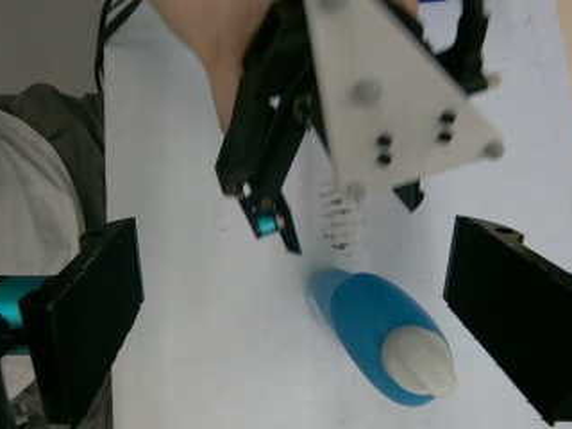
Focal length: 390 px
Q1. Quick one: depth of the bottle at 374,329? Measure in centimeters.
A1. About 21.0 centimeters.

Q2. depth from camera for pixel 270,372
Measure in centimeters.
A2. I'd estimate 38.1 centimeters.

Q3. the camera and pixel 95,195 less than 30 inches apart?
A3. yep

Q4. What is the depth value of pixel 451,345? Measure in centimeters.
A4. The camera is 39.5 centimeters from pixel 451,345.

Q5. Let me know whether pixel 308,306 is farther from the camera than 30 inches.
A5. nope

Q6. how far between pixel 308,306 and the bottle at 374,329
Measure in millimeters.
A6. Looks like 186 millimeters.

